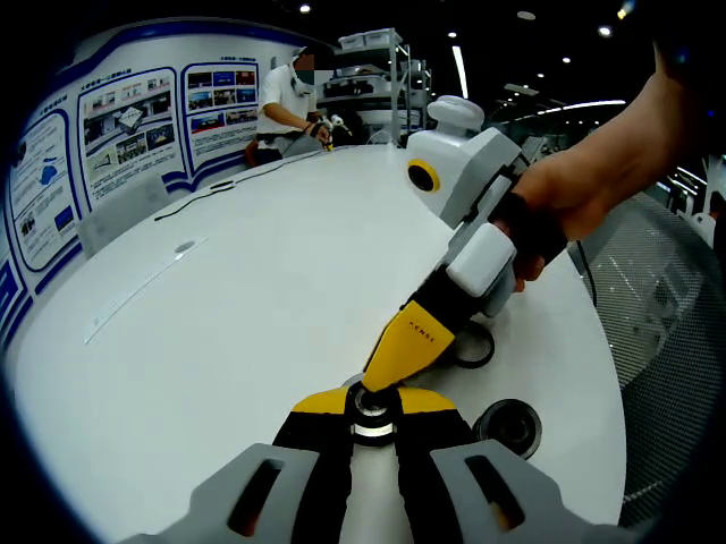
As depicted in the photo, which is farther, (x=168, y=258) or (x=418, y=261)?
(x=168, y=258)

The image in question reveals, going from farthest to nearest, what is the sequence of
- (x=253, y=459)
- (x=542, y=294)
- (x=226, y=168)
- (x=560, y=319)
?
(x=226, y=168), (x=542, y=294), (x=560, y=319), (x=253, y=459)

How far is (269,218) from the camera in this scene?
15.59 inches

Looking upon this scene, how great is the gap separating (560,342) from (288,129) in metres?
1.582

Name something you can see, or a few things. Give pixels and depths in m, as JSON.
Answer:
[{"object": "small silver metal wheel", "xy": [372, 426], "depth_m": 0.105}]

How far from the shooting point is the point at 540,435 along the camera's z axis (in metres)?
0.085

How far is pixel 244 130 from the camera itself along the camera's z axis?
190.8 centimetres

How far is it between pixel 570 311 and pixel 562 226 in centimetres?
11.7

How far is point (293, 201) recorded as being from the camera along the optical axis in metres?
0.467

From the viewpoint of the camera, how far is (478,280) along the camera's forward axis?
9.9 centimetres

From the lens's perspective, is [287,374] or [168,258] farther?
[168,258]

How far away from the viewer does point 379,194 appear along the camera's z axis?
47.4 cm

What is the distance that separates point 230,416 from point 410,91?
3.175m

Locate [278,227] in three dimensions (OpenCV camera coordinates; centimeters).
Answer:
(-14.2, -8.2, 35.7)

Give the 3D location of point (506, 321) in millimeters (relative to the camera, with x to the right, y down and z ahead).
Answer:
(120, 37, 182)

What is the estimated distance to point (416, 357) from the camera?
10.9 cm

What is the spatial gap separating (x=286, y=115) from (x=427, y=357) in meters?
1.383

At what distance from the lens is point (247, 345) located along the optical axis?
17.2cm
